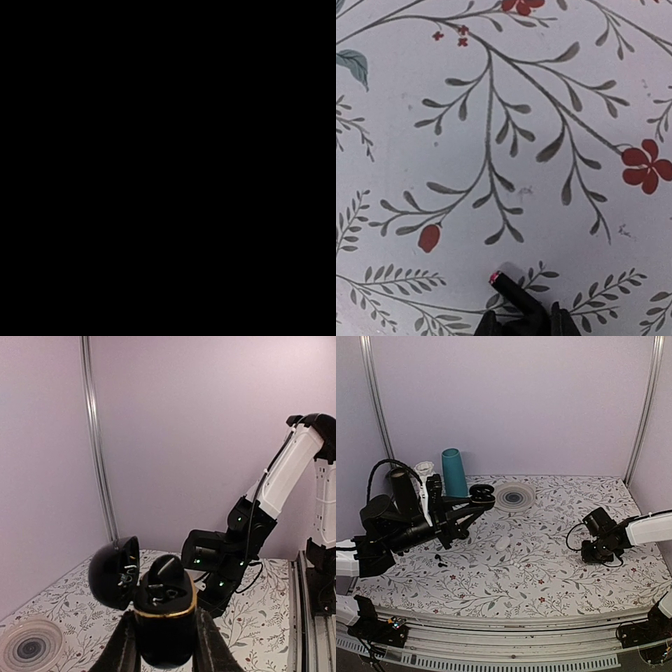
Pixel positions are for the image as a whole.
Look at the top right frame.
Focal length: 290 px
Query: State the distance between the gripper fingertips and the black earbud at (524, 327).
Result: It measures 0.6 centimetres.
